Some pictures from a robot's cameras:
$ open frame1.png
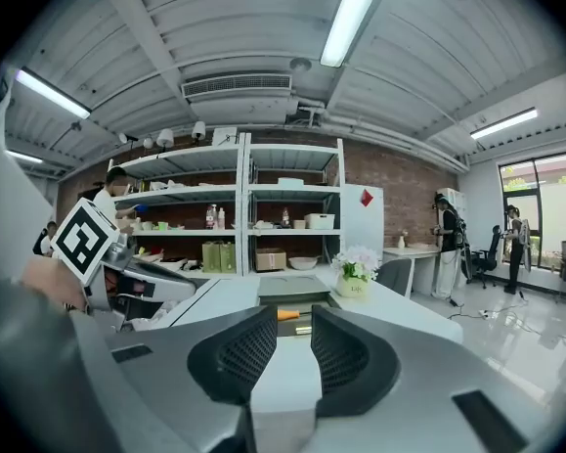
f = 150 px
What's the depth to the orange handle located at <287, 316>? roughly 0.36 m
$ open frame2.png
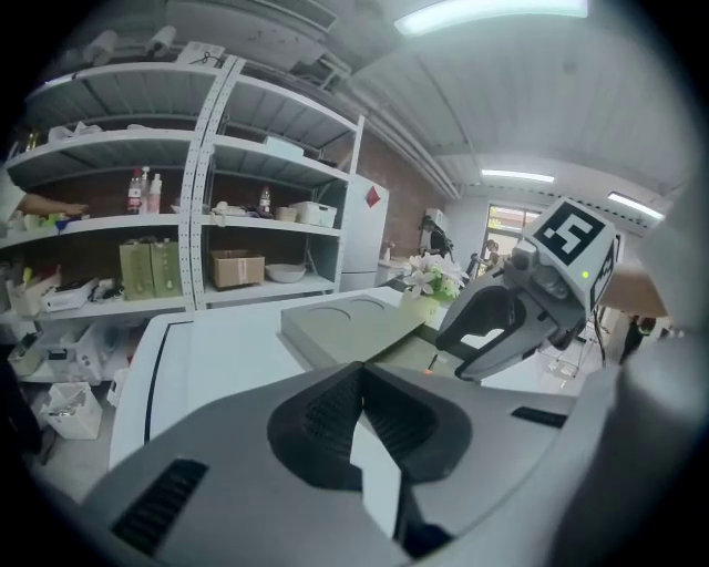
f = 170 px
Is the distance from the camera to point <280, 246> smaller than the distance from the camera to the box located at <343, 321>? no
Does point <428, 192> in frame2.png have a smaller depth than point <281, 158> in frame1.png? no
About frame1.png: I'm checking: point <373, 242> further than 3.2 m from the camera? no
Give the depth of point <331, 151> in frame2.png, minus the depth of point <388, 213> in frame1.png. -0.49 m
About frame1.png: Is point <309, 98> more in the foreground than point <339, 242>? no
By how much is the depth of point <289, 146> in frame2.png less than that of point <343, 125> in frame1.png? 1.04 m
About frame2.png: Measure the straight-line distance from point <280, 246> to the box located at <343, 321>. roughly 1.50 m
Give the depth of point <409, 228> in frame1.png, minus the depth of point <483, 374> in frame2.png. 1.99 m
